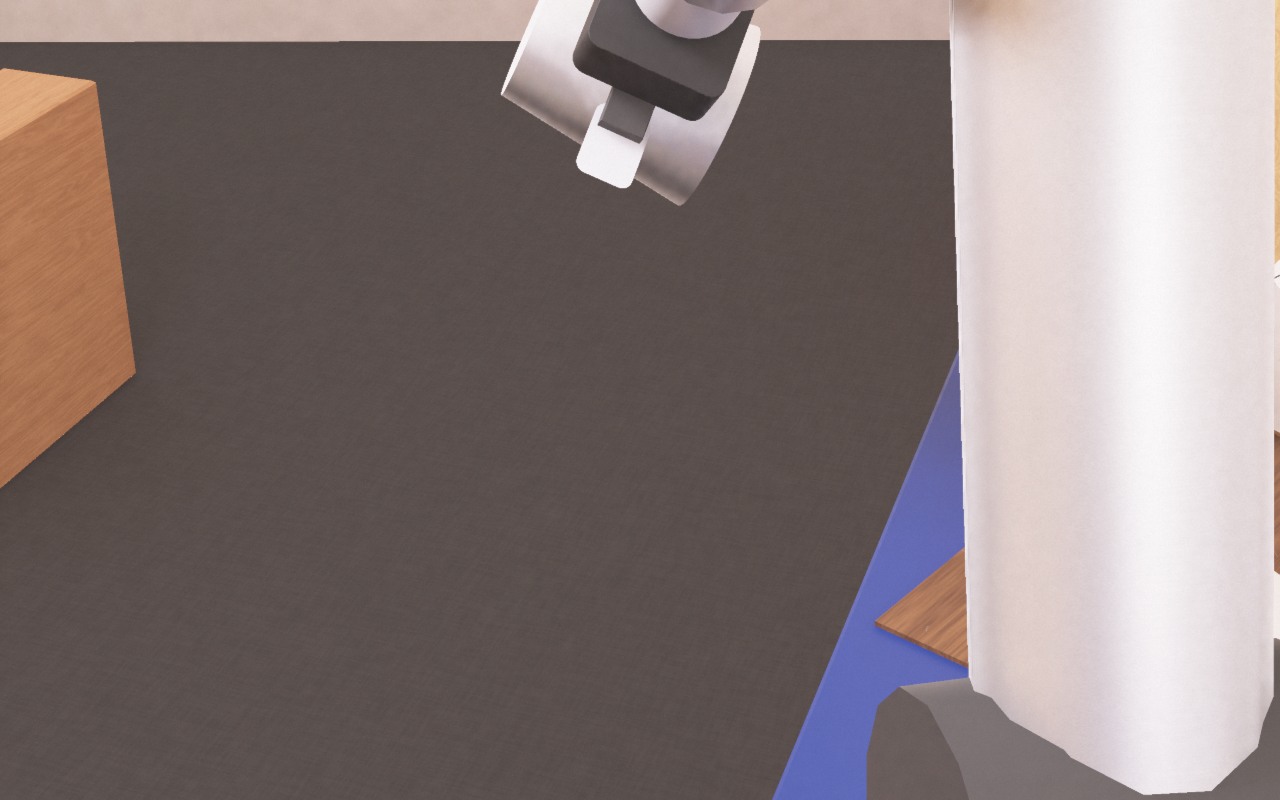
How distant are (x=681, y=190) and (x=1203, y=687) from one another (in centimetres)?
50.2

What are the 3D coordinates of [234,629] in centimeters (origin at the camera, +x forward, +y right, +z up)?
(230.8, -48.4, -27.4)

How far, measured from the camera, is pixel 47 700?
7.181 feet

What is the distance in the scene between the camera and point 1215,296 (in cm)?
35.9

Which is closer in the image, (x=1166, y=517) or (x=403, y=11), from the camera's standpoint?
(x=1166, y=517)

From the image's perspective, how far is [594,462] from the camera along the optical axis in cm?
264.5

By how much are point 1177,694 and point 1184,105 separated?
0.112 meters

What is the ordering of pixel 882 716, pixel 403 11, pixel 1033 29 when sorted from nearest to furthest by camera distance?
pixel 1033 29
pixel 882 716
pixel 403 11

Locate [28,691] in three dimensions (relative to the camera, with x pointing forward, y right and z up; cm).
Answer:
(220.3, -69.7, -33.2)

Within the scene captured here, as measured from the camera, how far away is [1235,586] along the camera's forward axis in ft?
1.224

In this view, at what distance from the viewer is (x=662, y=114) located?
82.1 centimetres

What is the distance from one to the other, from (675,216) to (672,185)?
2519 mm

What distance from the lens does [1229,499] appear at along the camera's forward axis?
1.210 ft

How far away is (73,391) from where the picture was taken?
2695 millimetres

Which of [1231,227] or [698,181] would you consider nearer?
[1231,227]

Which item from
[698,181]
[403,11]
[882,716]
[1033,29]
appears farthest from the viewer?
[403,11]

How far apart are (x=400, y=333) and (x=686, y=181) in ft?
7.100

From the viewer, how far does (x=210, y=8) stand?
4.072 metres

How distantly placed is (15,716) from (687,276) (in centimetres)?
137.1

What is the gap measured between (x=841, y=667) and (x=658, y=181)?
0.743 ft

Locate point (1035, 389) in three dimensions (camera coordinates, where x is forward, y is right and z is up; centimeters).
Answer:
(36.8, 7.5, 0.2)

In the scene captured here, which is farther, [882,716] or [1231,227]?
[882,716]

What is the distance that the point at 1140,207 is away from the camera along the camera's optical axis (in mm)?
353
